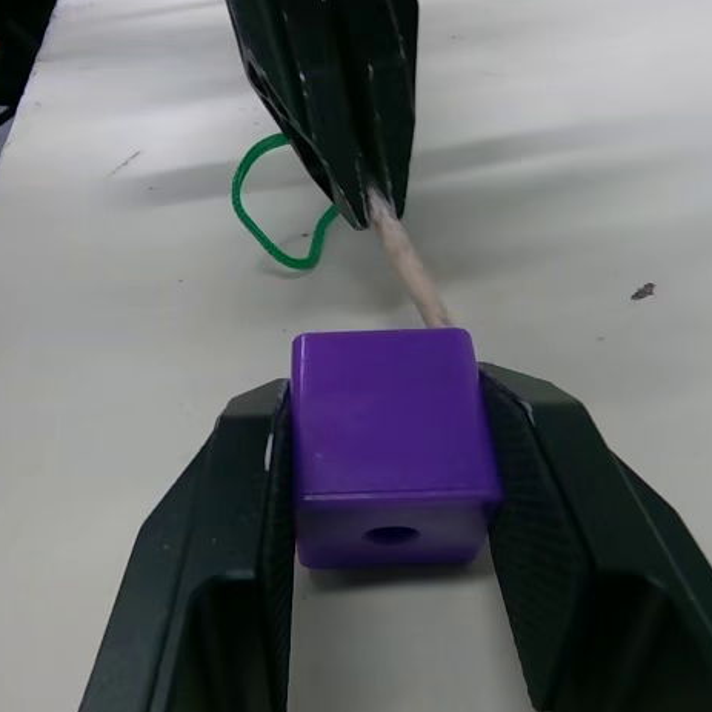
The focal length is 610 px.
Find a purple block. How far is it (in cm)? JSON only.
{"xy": [397, 485], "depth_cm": 7.8}
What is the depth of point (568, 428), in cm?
7.3
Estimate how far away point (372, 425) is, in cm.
8.4
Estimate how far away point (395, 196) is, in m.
0.112
